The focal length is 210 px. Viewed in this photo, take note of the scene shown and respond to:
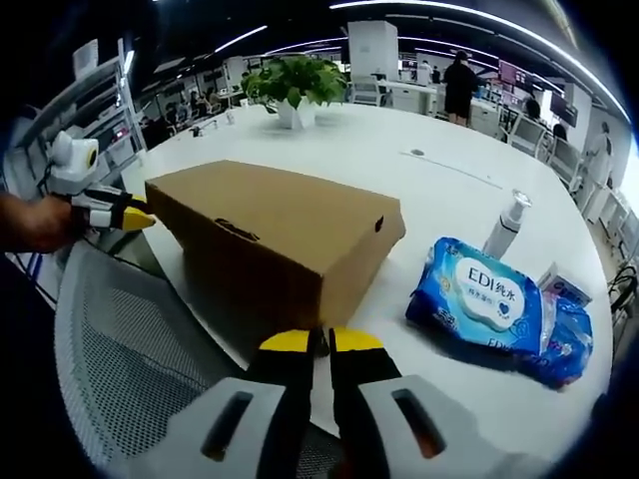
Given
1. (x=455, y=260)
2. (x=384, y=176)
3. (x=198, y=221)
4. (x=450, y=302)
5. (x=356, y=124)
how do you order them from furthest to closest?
(x=356, y=124) → (x=384, y=176) → (x=455, y=260) → (x=450, y=302) → (x=198, y=221)

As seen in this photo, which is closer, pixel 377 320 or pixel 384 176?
pixel 377 320

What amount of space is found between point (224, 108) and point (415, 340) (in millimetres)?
6319

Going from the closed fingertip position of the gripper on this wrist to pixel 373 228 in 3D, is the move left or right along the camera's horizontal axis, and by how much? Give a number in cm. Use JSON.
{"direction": "right", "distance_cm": 2.5}

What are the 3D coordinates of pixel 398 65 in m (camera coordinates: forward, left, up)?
(3.748, -1.996, 4.348)

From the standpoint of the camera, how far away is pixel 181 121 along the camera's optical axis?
443.5cm

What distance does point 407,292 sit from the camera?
0.228m

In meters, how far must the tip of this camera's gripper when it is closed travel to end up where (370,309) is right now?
0.105

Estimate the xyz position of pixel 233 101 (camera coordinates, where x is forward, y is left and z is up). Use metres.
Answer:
(4.525, 2.385, 3.688)

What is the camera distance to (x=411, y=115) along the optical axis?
0.847 meters

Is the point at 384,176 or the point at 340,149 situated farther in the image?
the point at 340,149

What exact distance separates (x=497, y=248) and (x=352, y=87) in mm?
3539

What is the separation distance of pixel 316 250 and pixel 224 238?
65 mm

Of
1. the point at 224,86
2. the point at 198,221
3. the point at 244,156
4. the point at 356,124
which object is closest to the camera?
the point at 198,221

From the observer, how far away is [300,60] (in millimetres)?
514

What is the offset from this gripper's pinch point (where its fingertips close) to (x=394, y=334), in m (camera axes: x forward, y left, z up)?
(0.067, -0.067, -0.049)

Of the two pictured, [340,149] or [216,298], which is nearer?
[216,298]

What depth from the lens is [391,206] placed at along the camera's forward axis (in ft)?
0.589

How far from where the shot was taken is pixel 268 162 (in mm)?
517

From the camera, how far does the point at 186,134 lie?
1124mm

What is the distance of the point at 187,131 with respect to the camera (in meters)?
1.213

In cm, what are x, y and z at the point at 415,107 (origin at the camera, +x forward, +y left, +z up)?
(244.6, -140.9, 190.3)

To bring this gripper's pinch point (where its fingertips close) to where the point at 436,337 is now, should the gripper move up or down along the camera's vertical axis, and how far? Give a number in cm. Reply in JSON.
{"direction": "down", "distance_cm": 5.5}

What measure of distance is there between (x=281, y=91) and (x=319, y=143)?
9.65 inches

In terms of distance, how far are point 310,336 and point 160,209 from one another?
22.3cm

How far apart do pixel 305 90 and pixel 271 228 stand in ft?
2.145

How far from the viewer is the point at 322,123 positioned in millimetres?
751
